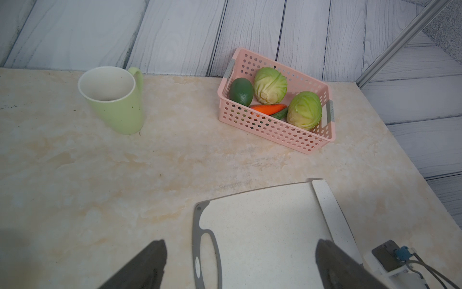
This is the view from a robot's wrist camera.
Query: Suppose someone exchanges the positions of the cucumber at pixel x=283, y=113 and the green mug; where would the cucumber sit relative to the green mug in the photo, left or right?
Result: left
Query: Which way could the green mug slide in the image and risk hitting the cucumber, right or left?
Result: right
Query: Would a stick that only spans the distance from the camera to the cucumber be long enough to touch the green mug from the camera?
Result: yes
